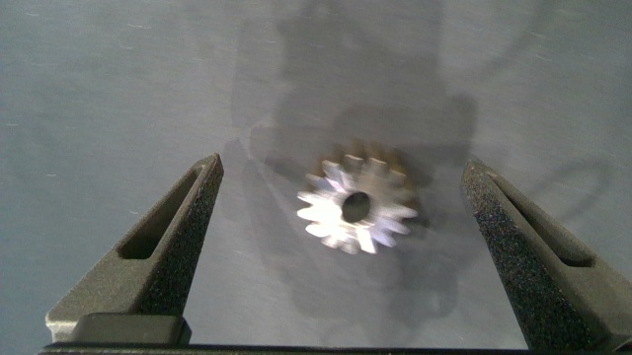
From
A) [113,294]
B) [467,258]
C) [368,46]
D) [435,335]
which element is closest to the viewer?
[113,294]

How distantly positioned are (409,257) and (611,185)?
0.305 feet

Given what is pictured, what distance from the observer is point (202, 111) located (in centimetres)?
14.3

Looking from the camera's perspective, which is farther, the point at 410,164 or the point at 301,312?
the point at 301,312

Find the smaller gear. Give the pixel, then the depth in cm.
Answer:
(356, 206), 12.7 cm

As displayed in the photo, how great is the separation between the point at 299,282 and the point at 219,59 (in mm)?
119

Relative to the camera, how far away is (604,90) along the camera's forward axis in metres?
0.124

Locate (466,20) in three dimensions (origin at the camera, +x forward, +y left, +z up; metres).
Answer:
(0.119, -0.056, 0.059)

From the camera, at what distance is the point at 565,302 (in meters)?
0.070

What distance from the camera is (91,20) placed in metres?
0.131

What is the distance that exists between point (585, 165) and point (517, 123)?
0.036m

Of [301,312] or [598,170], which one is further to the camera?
[301,312]

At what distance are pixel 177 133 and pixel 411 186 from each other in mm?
111

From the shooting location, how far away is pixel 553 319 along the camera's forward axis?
7.4 cm

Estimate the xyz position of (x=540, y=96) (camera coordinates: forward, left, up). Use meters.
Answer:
(0.127, -0.090, 0.033)

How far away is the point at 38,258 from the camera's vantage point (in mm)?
186

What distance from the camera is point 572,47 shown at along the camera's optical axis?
0.120 metres

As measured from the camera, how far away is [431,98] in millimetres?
131
